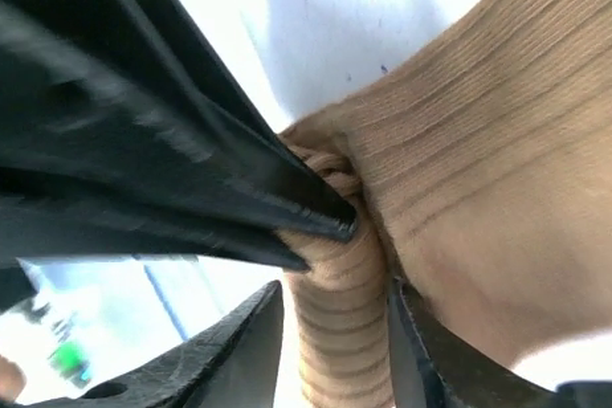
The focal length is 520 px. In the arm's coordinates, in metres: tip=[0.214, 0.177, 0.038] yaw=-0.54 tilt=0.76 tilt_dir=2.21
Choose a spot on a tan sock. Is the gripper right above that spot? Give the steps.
Tan sock: pixel (555, 167)
Where the gripper would land: (334, 292)
Gap right in the picture: about 0.045 m
Gap up in the picture: about 0.047 m
Picture right, in the arm's axes = (cos(yaw), sin(yaw)) = (cos(-0.54), sin(-0.54)) = (0.858, -0.514)
Picture up, in the arm's axes = (-sin(yaw), cos(yaw)) = (0.514, 0.858)
Move = gap right * picture right + gap up * picture up = 0.045 * (0.858, -0.514) + 0.047 * (0.514, 0.858) = (0.063, 0.017) m
New position = tip + move = (0.214, 0.177) + (0.063, 0.017) = (0.277, 0.194) m
Length of the move = sqrt(0.063^2 + 0.017^2) = 0.065 m
Lined up (within 0.02 m)? 0.065 >= 0.02, so no
